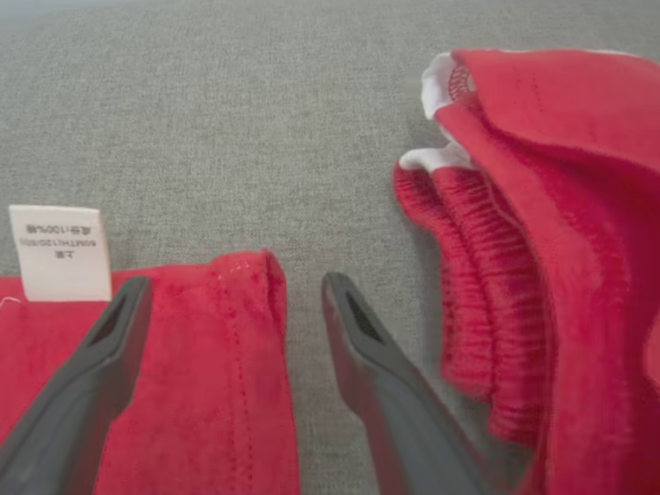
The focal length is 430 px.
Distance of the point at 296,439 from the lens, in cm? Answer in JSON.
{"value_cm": 11.3}
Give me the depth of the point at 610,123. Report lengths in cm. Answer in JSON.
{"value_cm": 11.4}
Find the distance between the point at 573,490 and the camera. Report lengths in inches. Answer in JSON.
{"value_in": 3.2}
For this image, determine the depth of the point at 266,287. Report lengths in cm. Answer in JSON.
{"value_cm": 12.7}
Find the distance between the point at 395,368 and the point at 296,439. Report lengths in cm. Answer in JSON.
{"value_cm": 4.8}
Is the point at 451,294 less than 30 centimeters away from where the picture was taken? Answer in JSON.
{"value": true}
